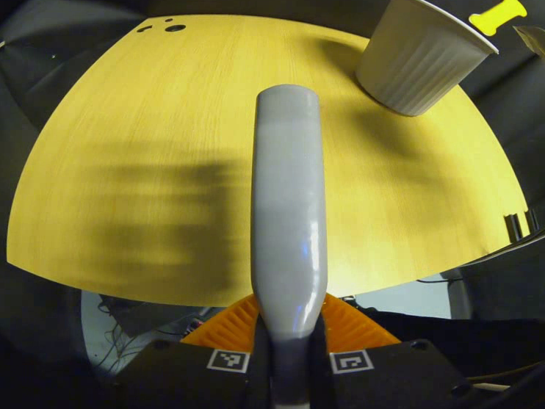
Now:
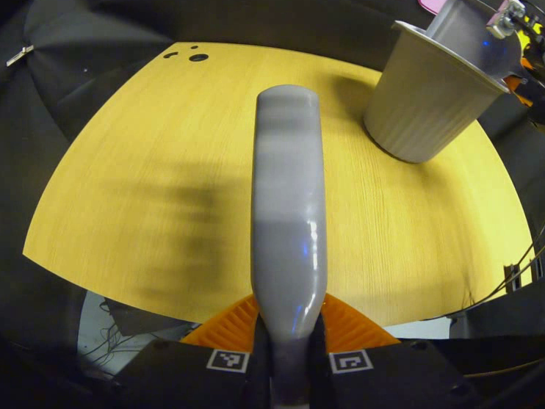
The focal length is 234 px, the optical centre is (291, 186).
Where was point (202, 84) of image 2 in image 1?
[181, 54]
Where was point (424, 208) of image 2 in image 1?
[424, 164]
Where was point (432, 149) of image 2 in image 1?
[428, 102]
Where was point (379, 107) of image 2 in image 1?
[371, 68]
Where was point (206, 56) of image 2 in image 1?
[183, 27]
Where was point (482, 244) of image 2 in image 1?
[480, 199]
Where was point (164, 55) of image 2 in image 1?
[137, 30]
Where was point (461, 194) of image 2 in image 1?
[453, 152]
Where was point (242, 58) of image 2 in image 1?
[220, 27]
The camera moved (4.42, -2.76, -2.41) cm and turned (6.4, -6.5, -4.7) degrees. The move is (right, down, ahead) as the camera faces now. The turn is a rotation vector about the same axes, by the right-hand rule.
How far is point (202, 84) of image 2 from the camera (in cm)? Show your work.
Same point in image 1: (181, 54)
Lens distortion: too large to triangulate
Estimated depth ≈ 46.2 cm
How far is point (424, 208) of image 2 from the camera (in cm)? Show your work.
Same point in image 1: (424, 164)
Lens distortion: too large to triangulate
Estimated depth ≈ 38.0 cm
